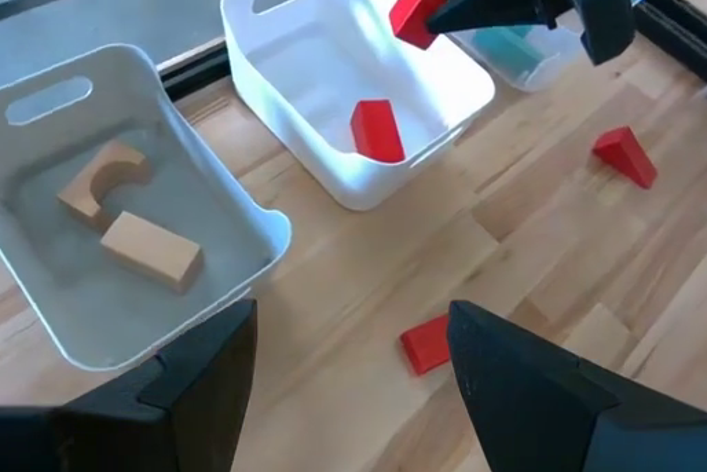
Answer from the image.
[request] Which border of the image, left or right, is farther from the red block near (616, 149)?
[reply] left
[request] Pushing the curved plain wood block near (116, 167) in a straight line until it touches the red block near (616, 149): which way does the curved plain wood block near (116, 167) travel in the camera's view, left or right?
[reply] right
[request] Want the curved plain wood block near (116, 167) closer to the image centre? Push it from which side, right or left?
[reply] left
